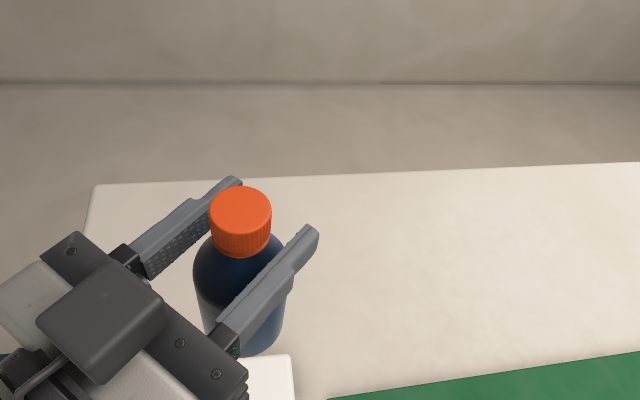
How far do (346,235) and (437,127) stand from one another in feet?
5.119

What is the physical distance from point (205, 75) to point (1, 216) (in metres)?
1.045

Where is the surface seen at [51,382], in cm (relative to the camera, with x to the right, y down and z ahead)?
(-9.9, 6.7, 15.3)

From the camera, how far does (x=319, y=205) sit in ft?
2.378

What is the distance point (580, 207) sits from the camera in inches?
31.55

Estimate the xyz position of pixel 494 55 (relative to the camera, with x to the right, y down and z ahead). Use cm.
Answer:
(93.9, -77.8, 224.3)

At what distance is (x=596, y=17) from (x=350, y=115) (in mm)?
1392

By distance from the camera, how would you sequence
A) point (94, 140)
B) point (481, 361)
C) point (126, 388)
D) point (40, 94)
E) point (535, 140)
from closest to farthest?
point (126, 388) → point (481, 361) → point (94, 140) → point (40, 94) → point (535, 140)

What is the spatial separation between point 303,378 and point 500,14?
2108mm

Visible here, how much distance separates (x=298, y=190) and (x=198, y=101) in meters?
1.436

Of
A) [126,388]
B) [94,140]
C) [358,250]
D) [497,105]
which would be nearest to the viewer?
[126,388]

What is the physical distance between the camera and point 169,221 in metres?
0.228

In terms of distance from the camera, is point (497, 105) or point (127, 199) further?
point (497, 105)

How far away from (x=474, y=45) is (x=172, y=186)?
1965mm

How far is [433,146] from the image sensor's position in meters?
1.995

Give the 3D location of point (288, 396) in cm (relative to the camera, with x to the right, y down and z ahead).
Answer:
(-3.7, 22.9, 48.6)

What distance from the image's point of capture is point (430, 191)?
779 millimetres

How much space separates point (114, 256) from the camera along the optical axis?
0.680ft

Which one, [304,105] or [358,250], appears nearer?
[358,250]

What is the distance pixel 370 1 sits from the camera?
189.1cm

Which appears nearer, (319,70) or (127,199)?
(127,199)

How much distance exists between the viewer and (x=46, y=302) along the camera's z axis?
17.9 cm

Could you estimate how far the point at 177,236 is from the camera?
225mm
